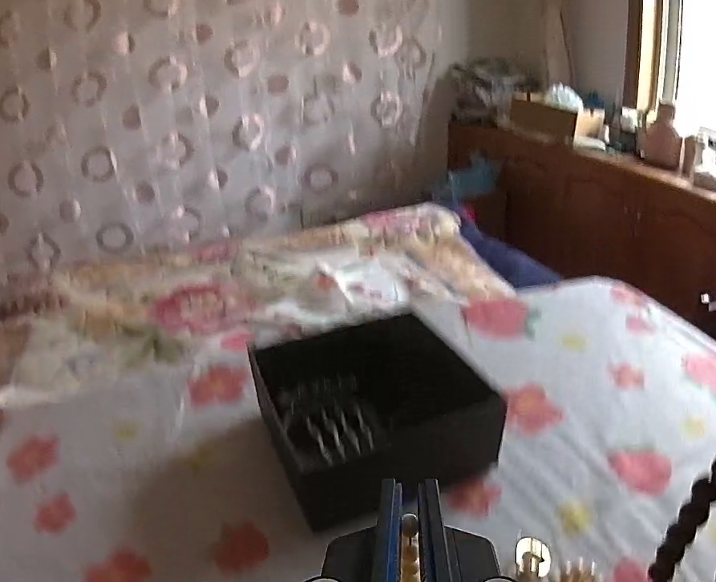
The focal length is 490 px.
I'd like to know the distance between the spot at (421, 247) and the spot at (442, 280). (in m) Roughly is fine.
Approximately 0.21 m

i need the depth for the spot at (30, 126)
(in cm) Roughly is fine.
Approximately 158 cm

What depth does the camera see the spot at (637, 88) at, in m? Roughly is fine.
Approximately 1.70 m

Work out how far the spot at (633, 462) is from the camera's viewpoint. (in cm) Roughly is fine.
Approximately 28 cm

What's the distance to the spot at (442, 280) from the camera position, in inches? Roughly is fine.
Approximately 46 in

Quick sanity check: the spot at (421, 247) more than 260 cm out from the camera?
No

